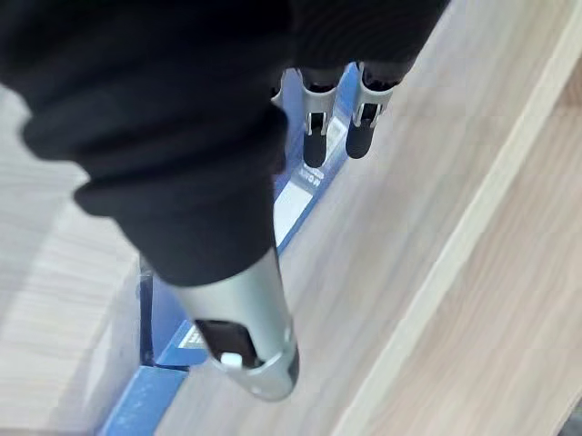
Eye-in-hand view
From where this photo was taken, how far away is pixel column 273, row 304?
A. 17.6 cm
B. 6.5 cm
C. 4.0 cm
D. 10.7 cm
B
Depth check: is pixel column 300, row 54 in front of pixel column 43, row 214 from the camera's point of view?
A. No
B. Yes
B
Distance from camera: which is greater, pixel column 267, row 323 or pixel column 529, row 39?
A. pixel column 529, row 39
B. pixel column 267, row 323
A
